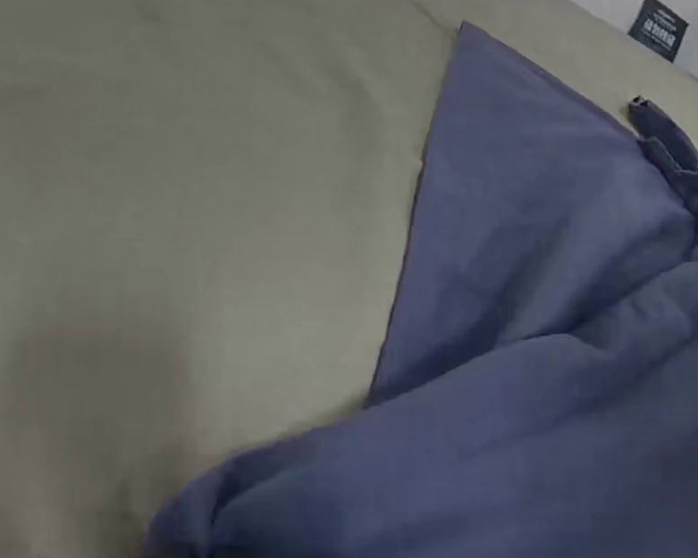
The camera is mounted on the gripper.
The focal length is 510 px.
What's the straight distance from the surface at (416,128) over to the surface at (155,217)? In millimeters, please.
Just about 148 millimeters.
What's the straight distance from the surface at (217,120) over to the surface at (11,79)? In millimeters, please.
Just about 94 millimeters.
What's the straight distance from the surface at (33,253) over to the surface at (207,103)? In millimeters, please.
Just about 107 millimeters.
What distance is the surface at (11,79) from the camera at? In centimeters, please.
Its depth is about 17.5 centimeters.
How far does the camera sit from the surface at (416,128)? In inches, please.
Somewhere near 9.9 inches.
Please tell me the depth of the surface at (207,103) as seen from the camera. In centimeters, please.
The depth is 20.4 centimeters.
